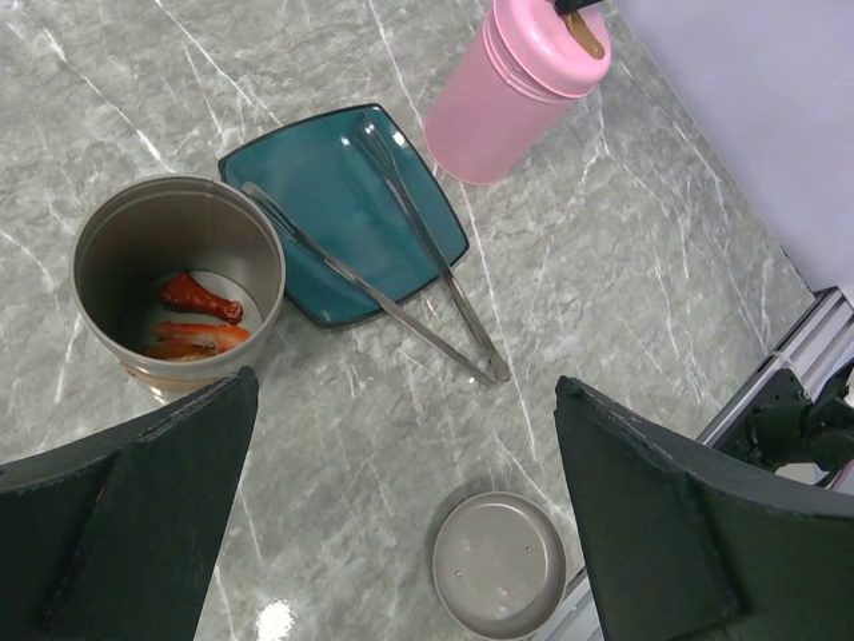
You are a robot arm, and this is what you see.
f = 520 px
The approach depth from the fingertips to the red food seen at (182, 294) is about 18.0 cm.
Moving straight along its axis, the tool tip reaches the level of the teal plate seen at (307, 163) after 32.2 cm.
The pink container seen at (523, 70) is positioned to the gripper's right.
